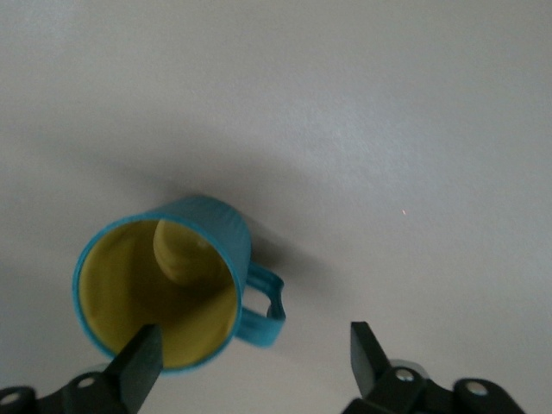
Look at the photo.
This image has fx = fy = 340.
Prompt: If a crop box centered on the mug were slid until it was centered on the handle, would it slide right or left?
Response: Right.

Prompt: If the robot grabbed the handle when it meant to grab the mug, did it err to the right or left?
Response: Right.

